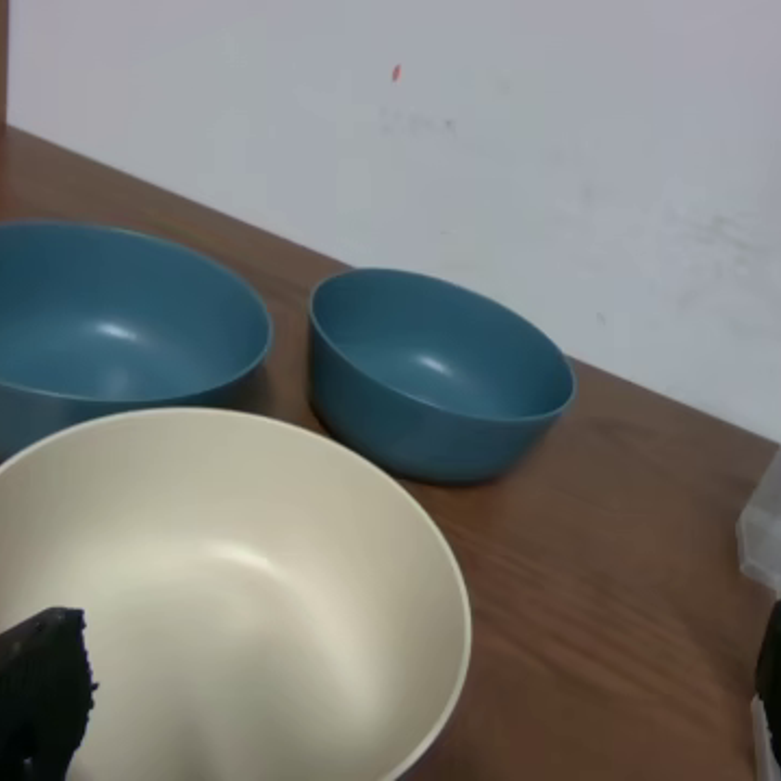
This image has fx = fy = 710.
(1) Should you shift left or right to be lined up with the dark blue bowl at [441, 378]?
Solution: Right.
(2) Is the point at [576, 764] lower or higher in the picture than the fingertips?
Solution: Lower.
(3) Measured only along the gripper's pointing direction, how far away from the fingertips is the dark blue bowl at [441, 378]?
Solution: Approximately 37.6 cm.
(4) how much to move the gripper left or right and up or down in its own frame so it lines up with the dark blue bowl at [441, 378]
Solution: 2.1 cm to the right, 13.6 cm down.
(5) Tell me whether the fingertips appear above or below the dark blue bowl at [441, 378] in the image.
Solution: Below.
